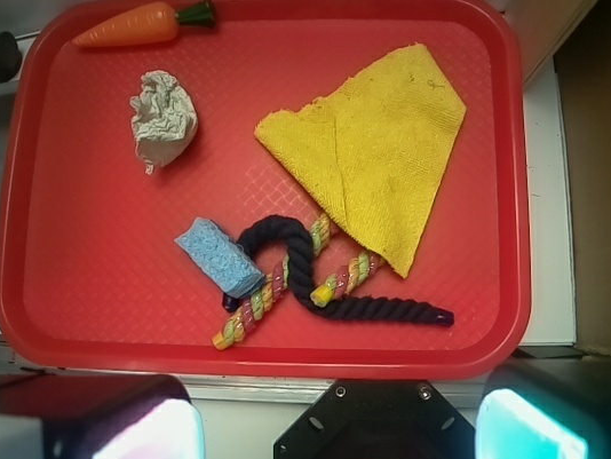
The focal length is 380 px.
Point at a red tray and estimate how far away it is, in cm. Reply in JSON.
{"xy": [94, 314], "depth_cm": 29.1}
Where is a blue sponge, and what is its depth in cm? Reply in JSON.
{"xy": [220, 258], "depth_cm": 25.2}
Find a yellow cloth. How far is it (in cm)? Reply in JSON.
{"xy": [373, 153], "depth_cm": 28.4}
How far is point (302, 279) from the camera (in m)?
0.26
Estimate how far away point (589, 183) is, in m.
0.26
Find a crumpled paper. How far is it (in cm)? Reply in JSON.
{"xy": [163, 119], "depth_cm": 25.7}
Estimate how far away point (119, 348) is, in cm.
28.3
